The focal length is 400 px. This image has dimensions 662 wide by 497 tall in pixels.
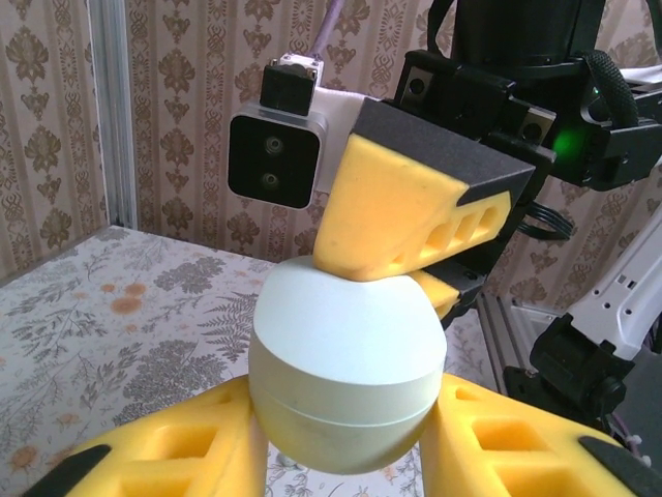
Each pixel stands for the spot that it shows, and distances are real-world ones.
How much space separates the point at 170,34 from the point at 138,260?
38.6 centimetres

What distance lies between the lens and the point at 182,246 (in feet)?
2.44

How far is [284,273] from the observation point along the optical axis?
92mm

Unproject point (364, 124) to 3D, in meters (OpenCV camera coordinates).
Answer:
(0.008, -0.033, 0.107)

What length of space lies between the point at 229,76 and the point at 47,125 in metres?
0.29

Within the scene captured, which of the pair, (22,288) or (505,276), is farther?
(505,276)

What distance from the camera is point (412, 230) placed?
0.306ft

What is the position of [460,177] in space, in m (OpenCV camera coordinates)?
(0.030, -0.017, 0.096)

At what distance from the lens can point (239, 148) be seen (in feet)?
0.59

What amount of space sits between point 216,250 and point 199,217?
0.10 meters

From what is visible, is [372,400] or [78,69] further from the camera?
[78,69]

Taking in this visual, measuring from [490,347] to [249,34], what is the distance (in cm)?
63.3

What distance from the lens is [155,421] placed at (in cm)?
6.7

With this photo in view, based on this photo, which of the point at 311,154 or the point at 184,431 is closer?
the point at 184,431

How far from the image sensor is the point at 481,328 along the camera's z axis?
66.8 cm

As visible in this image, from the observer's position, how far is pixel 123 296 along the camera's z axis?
1.933 ft

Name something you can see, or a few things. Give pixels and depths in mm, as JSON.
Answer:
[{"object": "case", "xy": [347, 362], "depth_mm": 68}]

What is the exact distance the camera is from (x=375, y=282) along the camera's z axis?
93 mm
